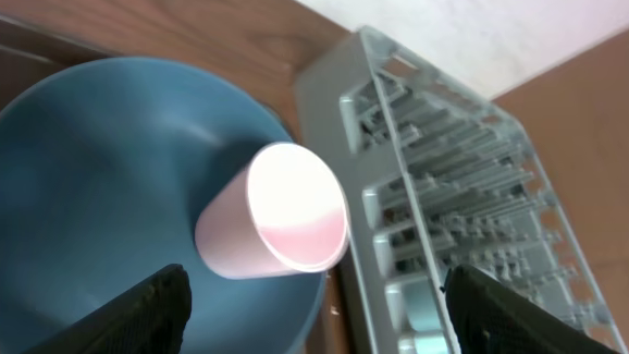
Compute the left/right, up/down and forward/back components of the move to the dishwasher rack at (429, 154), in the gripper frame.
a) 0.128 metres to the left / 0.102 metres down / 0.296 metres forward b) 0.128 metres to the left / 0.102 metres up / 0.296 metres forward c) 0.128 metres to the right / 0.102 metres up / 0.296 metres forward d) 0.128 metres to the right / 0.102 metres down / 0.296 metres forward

d)

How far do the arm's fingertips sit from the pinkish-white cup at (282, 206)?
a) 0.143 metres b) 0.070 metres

a)

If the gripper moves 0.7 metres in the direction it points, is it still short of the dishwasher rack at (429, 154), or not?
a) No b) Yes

a)

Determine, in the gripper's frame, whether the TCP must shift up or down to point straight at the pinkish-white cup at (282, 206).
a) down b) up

a)

